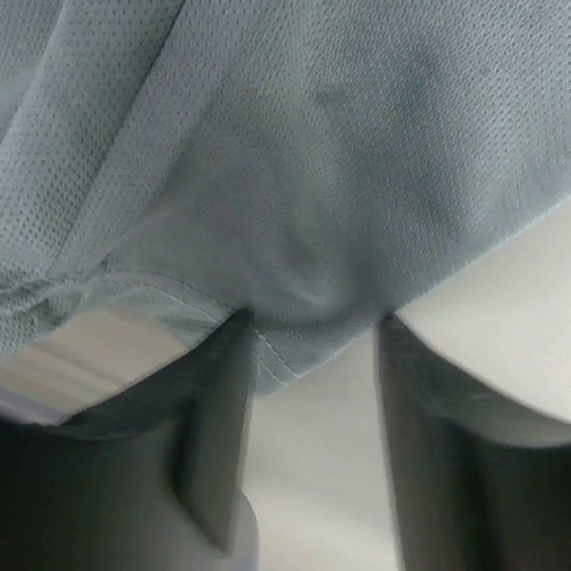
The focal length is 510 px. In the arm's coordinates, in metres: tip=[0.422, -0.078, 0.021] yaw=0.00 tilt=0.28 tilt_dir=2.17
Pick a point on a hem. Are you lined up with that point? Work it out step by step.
Hem: at (277, 348)
Spot straight below the gripper: (313, 322)
Gap right in the picture ~ -0.011 m
Gap up in the picture ~ -0.012 m
Picture right, in the arm's axes = (cos(yaw), sin(yaw)) = (cos(0.00), sin(0.00)) = (1.000, 0.000)
Picture up, in the arm's axes = (-sin(yaw), cos(yaw)) = (0.000, 1.000)
Move = gap right * picture right + gap up * picture up = -0.011 * (1.000, 0.000) + (-0.012) * (0.000, 1.000) = (-0.011, -0.012) m
New position = tip + move = (0.422, -0.078) + (-0.011, -0.012) = (0.411, -0.090) m
Length of the move = sqrt((-0.011)**2 + (-0.012)**2) = 0.016 m
Lined up (within 0.02 m)? 0.016 < 0.02, so yes
